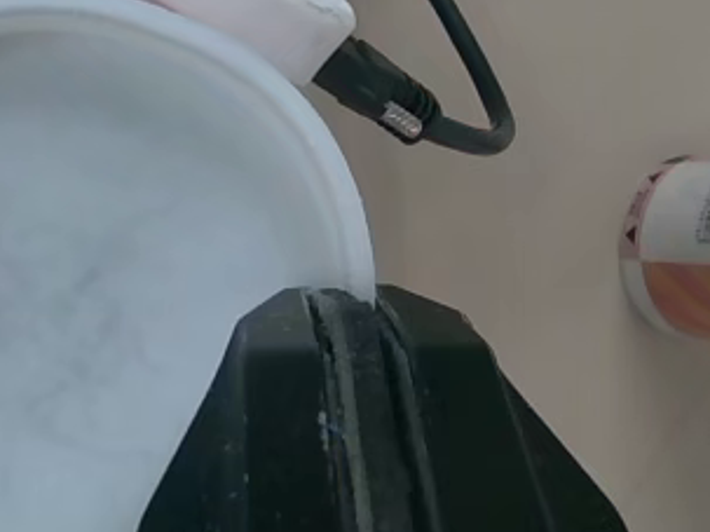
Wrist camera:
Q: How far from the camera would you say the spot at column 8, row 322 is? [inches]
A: Close to 4.0 in.
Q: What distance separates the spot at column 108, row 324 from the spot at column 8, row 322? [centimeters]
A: About 1.1 cm apart.
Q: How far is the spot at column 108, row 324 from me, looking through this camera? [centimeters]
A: I'd estimate 10.6 cm.
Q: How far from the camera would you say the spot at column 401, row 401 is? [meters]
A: The camera is 0.071 m from the spot at column 401, row 401.
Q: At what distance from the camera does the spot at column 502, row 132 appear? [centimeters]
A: Maybe 22.1 cm.
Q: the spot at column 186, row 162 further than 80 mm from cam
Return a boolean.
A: true
